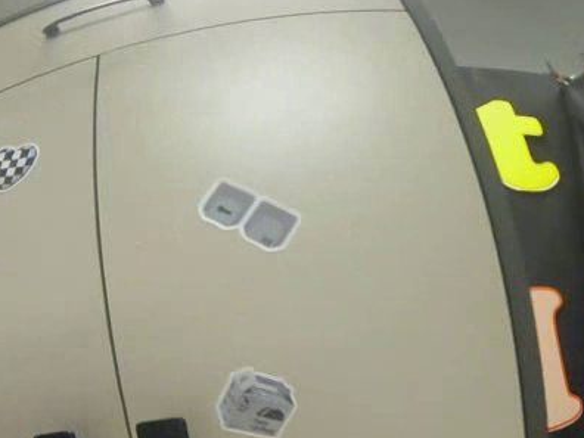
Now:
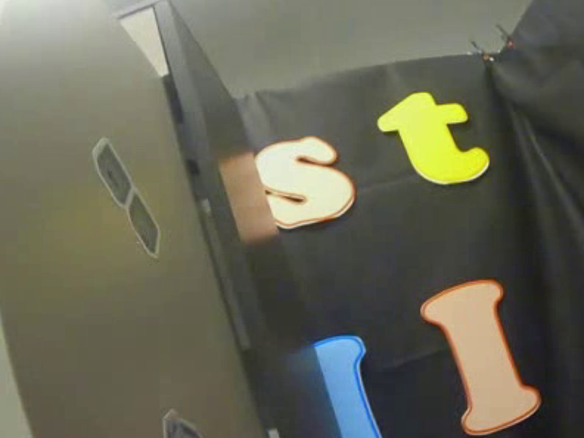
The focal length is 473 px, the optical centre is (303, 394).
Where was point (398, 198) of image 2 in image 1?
hidden
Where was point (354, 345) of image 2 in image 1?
hidden
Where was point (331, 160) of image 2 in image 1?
hidden
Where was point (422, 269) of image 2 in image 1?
hidden
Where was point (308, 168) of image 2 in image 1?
hidden
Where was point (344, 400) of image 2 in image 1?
hidden
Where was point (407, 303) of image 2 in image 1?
hidden
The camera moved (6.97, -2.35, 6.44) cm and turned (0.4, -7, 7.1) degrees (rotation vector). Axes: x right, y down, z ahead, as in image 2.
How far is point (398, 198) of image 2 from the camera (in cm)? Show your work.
Same point in image 1: hidden, so can't triangulate
Depth by eye ≈ 86.0 cm
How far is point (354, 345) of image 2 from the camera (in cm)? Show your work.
Same point in image 1: hidden, so can't triangulate
Depth by eye ≈ 84.7 cm
